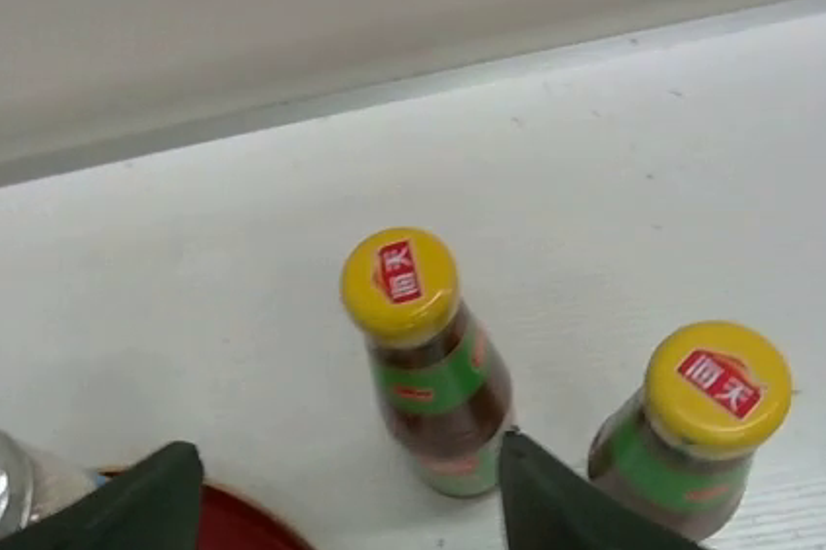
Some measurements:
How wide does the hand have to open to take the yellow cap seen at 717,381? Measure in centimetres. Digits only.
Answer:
3.2
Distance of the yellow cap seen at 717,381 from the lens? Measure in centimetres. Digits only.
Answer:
18.2
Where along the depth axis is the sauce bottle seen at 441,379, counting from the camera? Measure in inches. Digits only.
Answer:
9.5
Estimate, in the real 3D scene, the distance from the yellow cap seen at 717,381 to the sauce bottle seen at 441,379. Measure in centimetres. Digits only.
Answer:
8.5
